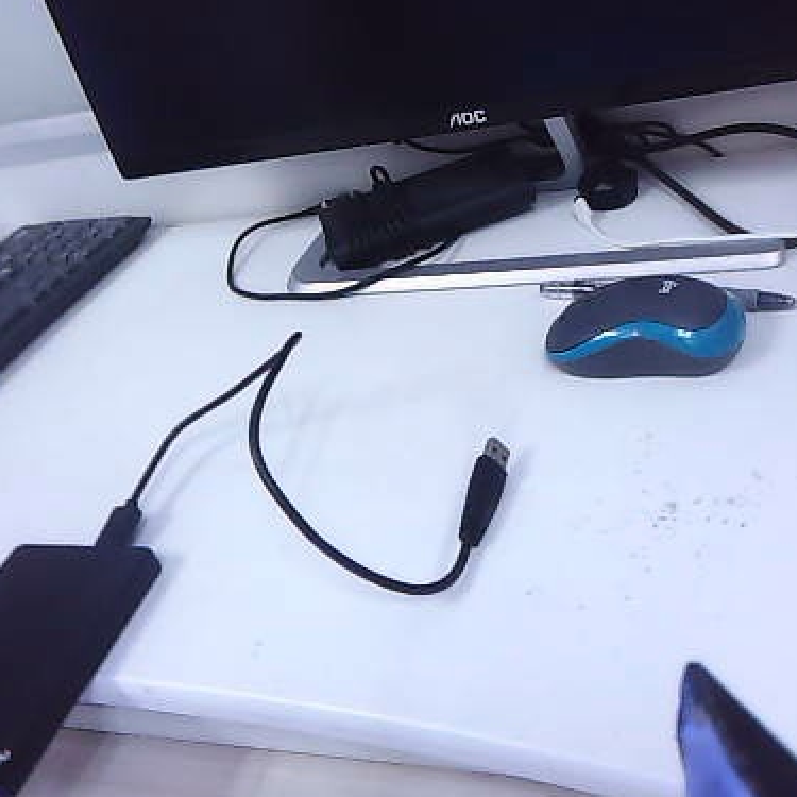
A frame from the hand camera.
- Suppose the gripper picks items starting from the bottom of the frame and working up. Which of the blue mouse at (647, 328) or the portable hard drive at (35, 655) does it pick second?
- the blue mouse
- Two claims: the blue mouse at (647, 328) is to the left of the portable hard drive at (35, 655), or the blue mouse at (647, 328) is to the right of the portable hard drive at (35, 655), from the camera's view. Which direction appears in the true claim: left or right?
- right
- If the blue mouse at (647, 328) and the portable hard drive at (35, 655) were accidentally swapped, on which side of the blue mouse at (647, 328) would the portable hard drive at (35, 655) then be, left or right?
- right
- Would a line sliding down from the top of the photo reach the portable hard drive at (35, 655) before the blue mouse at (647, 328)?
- no
